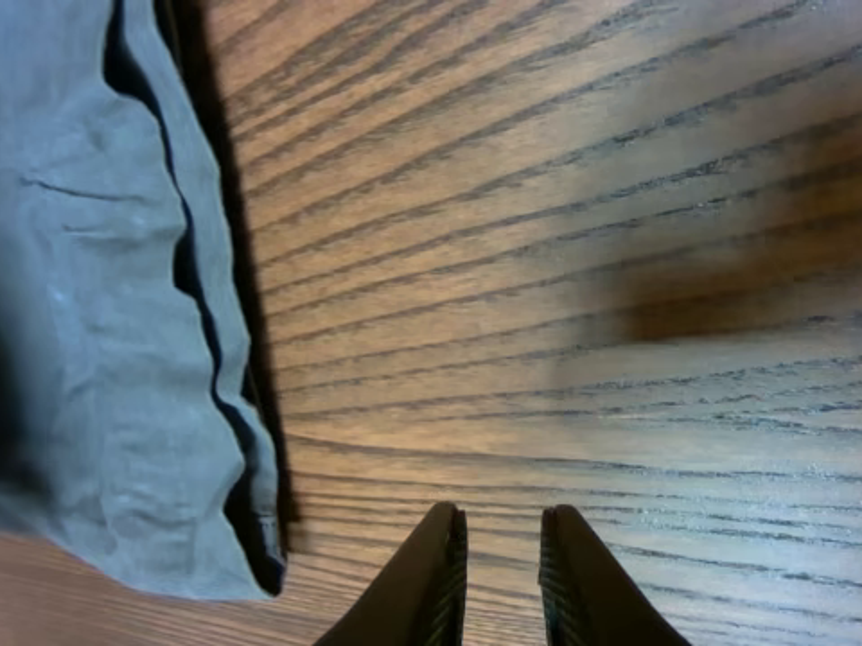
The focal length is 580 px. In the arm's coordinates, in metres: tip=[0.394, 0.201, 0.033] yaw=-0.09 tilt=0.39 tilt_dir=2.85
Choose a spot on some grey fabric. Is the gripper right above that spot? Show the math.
Grey fabric: at (78, 173)
Where the gripper would land: (570, 417)
Error right in the image ≈ -0.142 m
Error up in the image ≈ 0.049 m
Image right, in the arm's axes = (cos(yaw), sin(yaw)) = (cos(-0.09), sin(-0.09)) = (0.996, -0.090)
Image up, in the arm's axes = (-sin(yaw), cos(yaw)) = (0.090, 0.996)
Move = error right · image right + error up · image up = -0.142 · (0.996, -0.090) + 0.049 · (0.090, 0.996) = (-0.137, 0.062) m
New position = tip + move = (0.394, 0.201) + (-0.137, 0.062) = (0.257, 0.263) m
Length of the move = √((-0.137)² + 0.062²) = 0.150 m
Lined up (within 0.02 m)? 0.150 ≥ 0.02, so no
